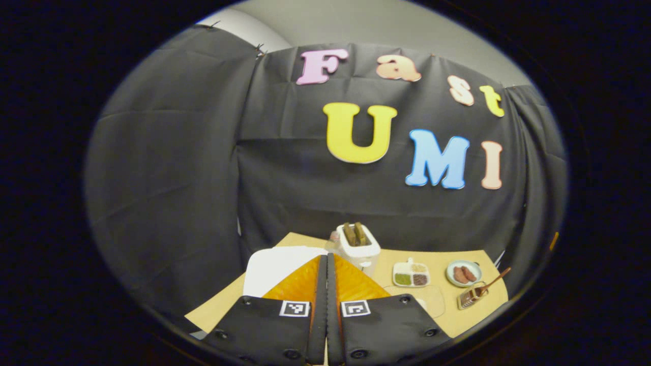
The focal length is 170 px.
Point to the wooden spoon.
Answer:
(483, 288)

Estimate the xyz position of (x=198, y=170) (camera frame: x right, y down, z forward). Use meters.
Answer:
(-0.634, -0.085, 0.624)

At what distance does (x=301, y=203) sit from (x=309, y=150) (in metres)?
0.325

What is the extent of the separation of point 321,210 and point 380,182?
0.349 metres

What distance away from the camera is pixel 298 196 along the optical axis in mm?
860

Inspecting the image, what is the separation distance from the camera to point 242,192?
91.0 centimetres

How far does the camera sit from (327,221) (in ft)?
2.845

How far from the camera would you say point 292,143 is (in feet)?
2.649

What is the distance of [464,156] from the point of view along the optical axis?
0.641m

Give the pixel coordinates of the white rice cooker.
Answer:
[272,264]

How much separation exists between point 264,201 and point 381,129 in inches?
30.56

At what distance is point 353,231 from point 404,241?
41.1 cm

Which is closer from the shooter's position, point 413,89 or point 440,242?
point 413,89

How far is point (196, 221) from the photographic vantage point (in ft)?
2.038

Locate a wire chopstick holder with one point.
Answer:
(467,300)

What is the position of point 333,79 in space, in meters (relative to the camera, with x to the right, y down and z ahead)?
(0.042, -0.654, 0.707)

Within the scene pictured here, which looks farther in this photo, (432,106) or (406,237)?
(406,237)

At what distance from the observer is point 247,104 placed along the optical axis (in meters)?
0.798

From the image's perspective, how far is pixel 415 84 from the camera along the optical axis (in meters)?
0.616

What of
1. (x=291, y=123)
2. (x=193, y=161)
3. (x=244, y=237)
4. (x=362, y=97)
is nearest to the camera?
(x=193, y=161)
